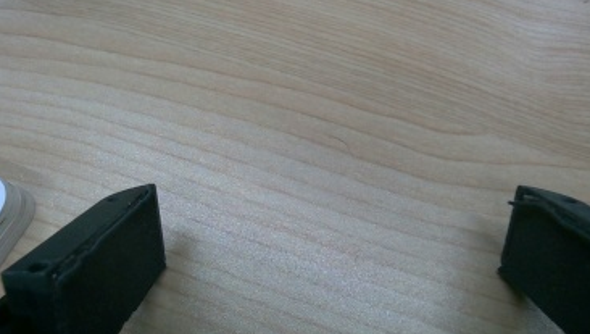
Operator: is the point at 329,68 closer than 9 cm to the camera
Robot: No.
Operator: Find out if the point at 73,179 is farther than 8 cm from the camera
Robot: Yes.
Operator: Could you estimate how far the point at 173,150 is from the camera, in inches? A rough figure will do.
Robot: Roughly 4 in.
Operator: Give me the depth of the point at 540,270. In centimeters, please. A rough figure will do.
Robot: Estimated at 7 cm.
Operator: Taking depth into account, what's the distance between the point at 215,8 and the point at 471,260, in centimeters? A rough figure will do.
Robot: It comes to 13 cm.
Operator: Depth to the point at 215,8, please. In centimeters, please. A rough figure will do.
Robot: 14 cm, roughly.
